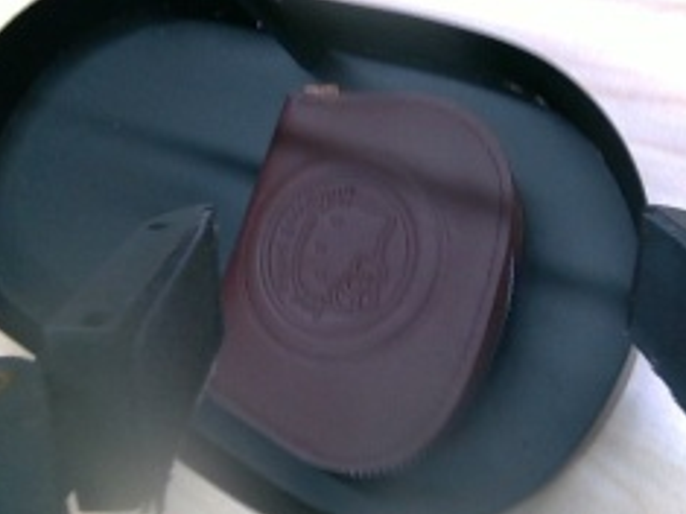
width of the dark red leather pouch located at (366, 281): 8 cm
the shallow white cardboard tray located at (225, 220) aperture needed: not in the image
